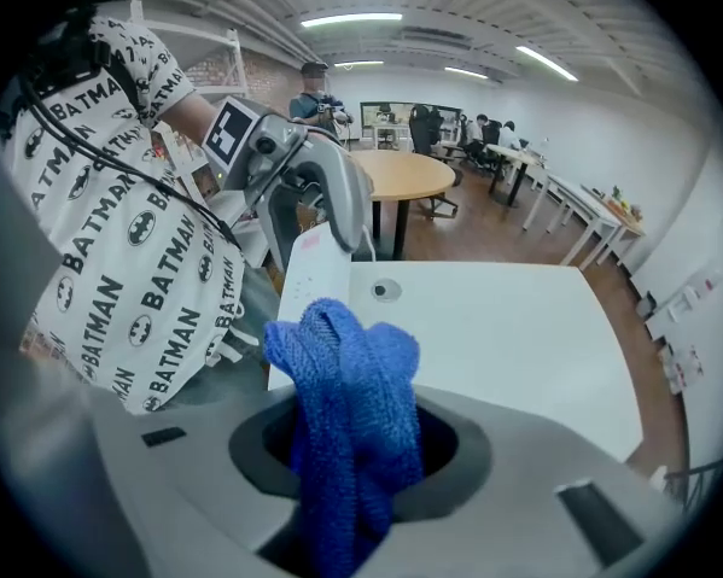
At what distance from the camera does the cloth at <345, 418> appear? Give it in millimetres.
approximately 63 millimetres
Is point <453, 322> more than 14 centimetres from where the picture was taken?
yes
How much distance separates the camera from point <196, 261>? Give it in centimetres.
approximately 17.9 centimetres
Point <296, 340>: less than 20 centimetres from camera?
yes
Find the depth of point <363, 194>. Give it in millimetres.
approximately 144 millimetres
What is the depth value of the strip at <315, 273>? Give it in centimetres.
approximately 13.8 centimetres
